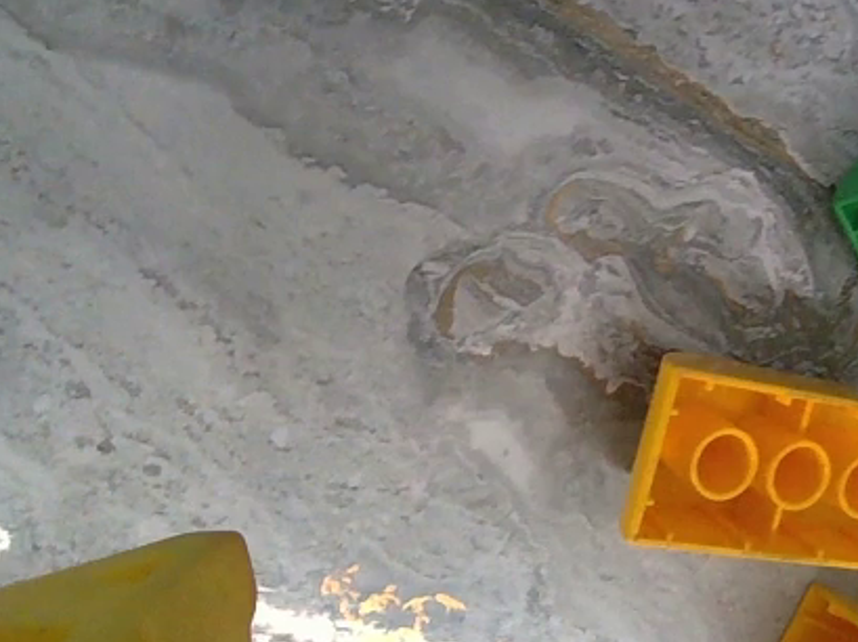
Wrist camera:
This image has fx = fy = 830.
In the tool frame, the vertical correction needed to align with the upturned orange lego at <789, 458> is 2.7 centimeters down.
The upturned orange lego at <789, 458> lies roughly 7.6 centimeters from the fingertips.
